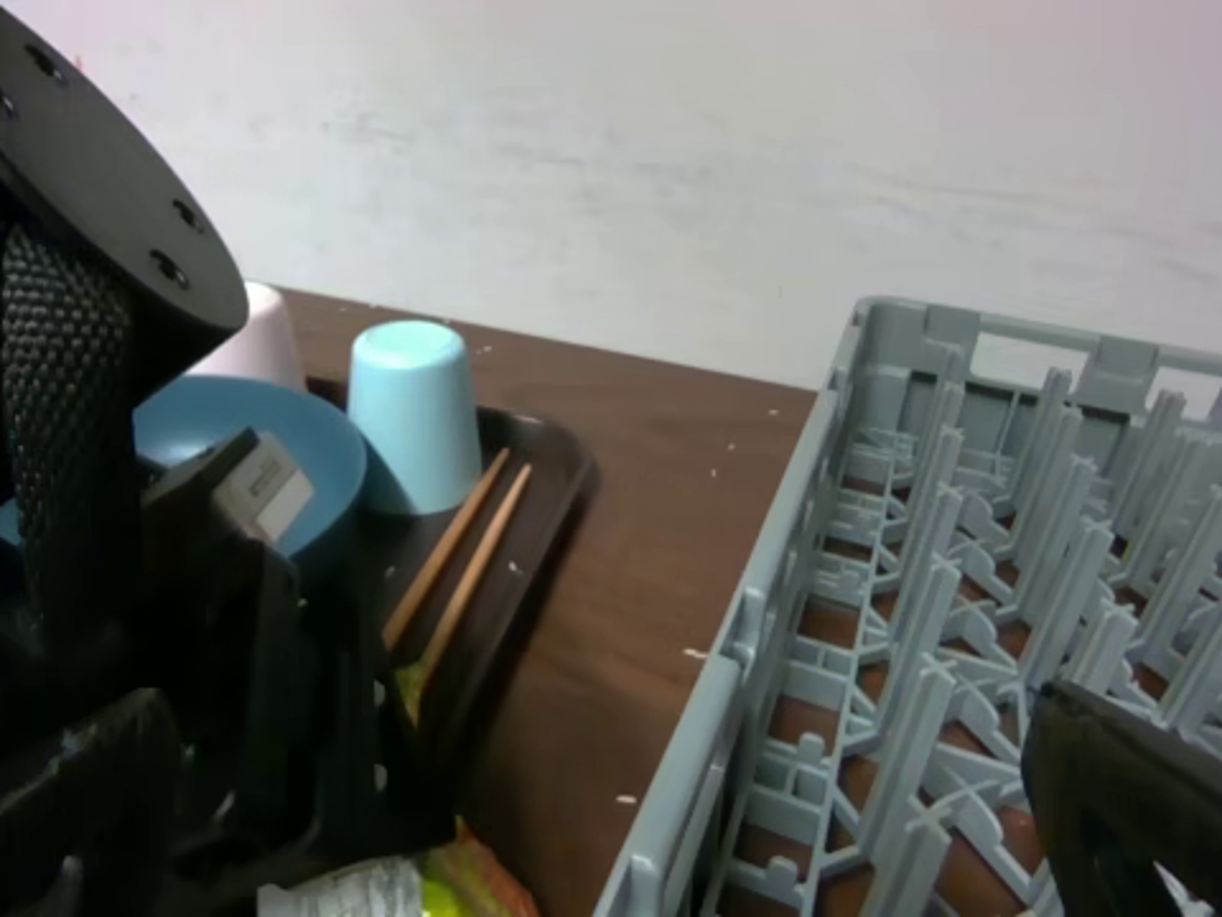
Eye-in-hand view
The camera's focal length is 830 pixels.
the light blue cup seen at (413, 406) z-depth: 16.0 in
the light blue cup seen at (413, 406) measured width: 2.3 in
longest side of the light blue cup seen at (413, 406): 3.9 in
